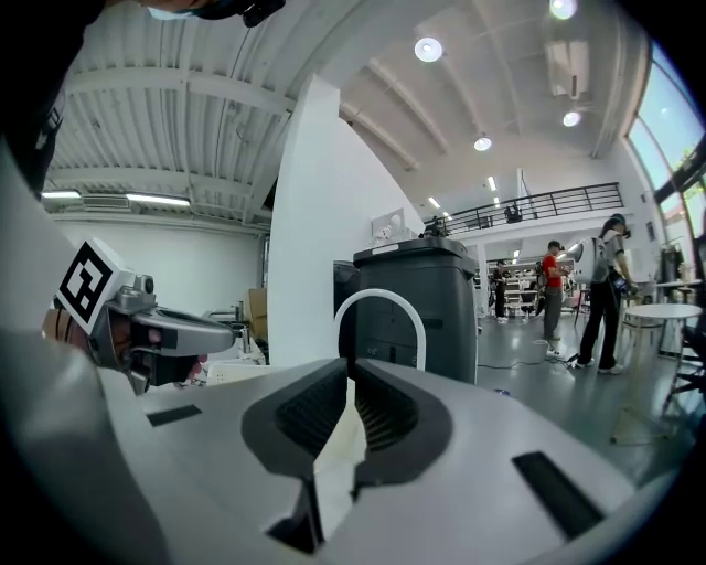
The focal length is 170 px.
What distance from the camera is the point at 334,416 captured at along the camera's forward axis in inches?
3.37

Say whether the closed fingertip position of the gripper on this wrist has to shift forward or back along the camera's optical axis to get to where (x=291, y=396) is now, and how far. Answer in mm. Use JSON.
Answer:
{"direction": "back", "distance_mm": 49}

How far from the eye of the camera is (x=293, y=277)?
625mm

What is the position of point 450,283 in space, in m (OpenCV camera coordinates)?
(0.360, 0.014, 0.573)

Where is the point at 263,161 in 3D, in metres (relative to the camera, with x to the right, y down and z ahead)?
(-1.147, -1.481, 1.683)

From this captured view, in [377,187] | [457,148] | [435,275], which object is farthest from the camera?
[457,148]

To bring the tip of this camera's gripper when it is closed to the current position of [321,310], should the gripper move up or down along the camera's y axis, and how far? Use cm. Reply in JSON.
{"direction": "down", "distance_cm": 8.0}

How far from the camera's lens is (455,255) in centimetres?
58.2

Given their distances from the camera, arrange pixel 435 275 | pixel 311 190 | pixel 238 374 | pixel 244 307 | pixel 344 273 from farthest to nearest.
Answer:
pixel 244 307 → pixel 344 273 → pixel 311 190 → pixel 435 275 → pixel 238 374

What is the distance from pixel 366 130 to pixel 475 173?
352.6 cm

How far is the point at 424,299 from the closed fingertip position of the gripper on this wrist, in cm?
57.9

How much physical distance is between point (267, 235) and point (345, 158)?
165.3 centimetres

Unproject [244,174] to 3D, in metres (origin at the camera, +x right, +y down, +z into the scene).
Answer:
(-1.712, -1.627, 2.064)

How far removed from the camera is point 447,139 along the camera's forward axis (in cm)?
391.1

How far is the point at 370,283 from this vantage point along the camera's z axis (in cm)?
80.2

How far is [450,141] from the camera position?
392.6cm

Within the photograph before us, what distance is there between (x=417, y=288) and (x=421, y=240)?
19.0 centimetres

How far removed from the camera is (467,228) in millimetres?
4672

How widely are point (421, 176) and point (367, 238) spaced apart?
472.8cm

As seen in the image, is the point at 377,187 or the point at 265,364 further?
the point at 377,187

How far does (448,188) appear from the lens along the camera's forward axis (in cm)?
464.9

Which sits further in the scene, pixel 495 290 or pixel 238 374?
pixel 495 290

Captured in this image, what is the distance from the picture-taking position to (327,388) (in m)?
0.081

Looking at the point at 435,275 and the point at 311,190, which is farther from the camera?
the point at 311,190

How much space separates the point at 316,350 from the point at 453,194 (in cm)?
624.9

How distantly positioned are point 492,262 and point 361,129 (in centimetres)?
559.0

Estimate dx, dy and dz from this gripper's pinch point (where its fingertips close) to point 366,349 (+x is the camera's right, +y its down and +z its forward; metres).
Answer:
(0.068, 0.293, 0.680)
